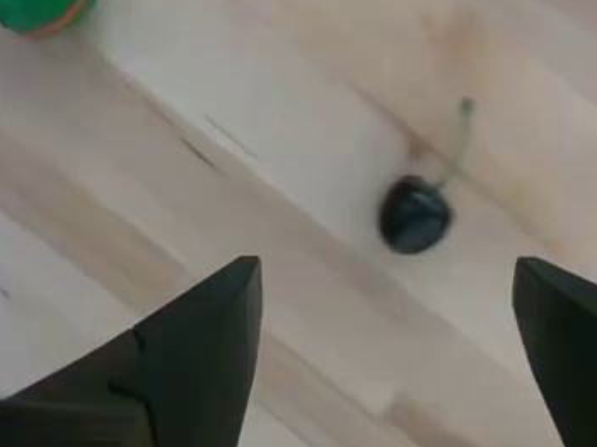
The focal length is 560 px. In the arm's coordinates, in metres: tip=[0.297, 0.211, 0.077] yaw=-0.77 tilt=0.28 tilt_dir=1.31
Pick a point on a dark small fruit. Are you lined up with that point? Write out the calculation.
Dark small fruit: at (415, 210)
Where the gripper would land: (412, 218)
Gap right in the image ≈ 0.001 m
Gap up in the image ≈ 0.002 m
Image right, in the arm's axes = (cos(yaw), sin(yaw)) = (cos(-0.77), sin(-0.77)) = (0.718, -0.696)
Image up, in the arm's axes = (-sin(yaw), cos(yaw)) = (0.696, 0.718)
Move = gap right × image right + gap up × image up = 0.001 × (0.718, -0.696) + 0.002 × (0.696, 0.718) = (0.002, 0.001) m
New position = tip + move = (0.297, 0.211) + (0.002, 0.001) = (0.299, 0.212) m
Distance to move = √(0.002² + 0.001²) = 0.002 m
Lined up (within 0.02 m)? 0.002 < 0.02, so yes
